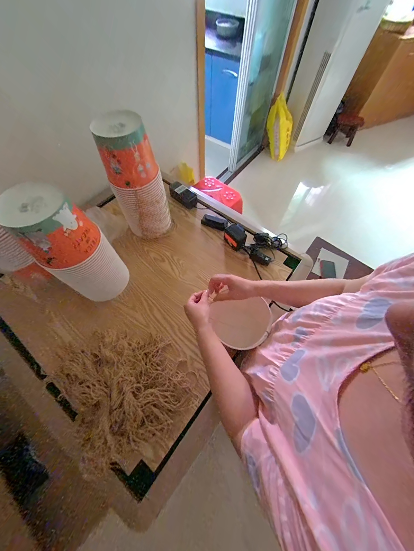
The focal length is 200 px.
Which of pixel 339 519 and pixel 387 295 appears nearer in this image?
pixel 339 519

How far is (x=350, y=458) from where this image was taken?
180 mm

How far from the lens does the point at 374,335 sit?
0.238m

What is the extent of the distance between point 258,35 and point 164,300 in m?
1.822

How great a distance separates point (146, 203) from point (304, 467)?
0.668 meters

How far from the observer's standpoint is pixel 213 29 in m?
1.753

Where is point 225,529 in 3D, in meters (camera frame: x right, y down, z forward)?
(0.033, 0.447, 0.346)

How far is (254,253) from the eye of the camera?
71.7cm

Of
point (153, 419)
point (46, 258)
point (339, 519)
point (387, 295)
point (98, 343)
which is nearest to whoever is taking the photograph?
point (339, 519)

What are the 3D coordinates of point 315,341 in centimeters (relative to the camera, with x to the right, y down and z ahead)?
(16.7, 10.2, 30.4)

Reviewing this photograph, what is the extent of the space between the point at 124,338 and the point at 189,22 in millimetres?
1336

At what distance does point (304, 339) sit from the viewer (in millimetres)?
322

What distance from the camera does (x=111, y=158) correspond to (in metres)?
0.510

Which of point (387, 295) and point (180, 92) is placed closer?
point (387, 295)

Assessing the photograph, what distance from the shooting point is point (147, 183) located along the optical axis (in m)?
0.587

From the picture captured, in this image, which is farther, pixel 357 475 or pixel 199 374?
pixel 199 374

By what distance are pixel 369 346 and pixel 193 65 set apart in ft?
4.603

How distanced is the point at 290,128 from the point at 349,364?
240.9 centimetres

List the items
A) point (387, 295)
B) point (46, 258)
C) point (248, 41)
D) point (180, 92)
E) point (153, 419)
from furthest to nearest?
point (248, 41) → point (180, 92) → point (153, 419) → point (46, 258) → point (387, 295)

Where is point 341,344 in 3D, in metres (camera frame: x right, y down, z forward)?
(0.181, 0.093, 0.265)

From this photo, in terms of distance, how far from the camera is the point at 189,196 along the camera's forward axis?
0.838m

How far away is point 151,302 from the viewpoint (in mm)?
660

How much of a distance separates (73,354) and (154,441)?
1.054 ft
